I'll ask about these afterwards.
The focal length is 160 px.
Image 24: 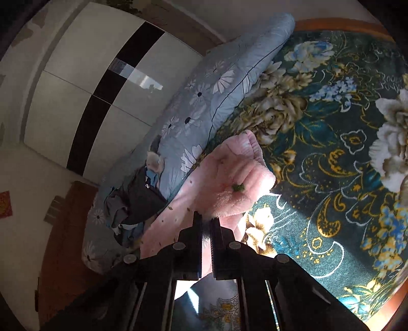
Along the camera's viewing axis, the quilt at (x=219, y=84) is 51.4 centimeters out.
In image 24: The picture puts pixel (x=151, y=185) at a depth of 58.0 centimeters.
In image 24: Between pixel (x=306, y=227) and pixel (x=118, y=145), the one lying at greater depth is pixel (x=118, y=145).
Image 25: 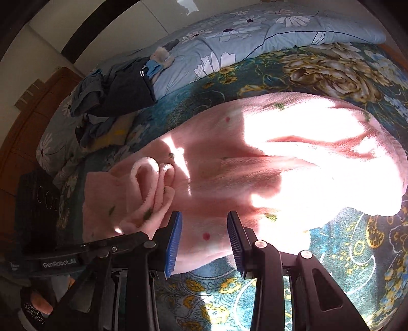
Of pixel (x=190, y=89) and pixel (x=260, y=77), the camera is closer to pixel (x=260, y=77).
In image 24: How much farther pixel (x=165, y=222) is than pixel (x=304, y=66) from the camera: 22.6 centimeters.
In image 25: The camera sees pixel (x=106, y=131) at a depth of 40.8 centimeters.
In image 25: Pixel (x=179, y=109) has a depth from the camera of 33.9 centimeters.
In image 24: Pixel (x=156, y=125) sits 125.0 centimeters from the camera.
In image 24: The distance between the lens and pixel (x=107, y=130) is 153.3 centimeters.
